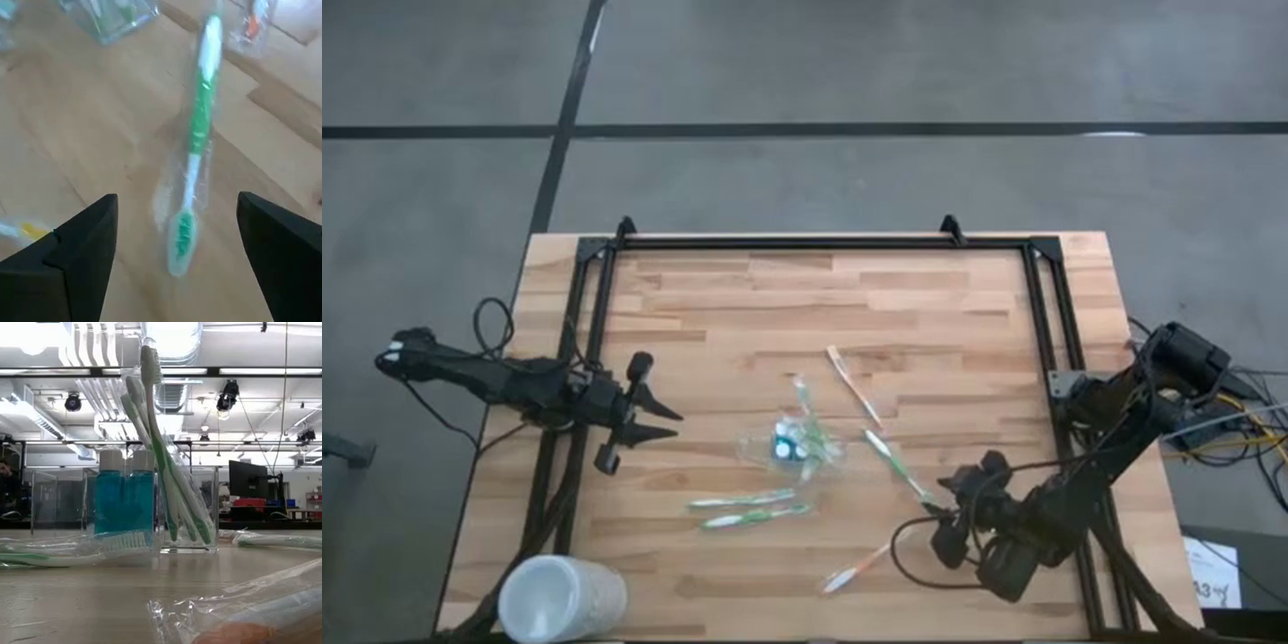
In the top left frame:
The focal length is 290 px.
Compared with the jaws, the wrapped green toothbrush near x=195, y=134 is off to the right.
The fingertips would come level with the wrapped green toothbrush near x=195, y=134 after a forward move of 0.074 meters.
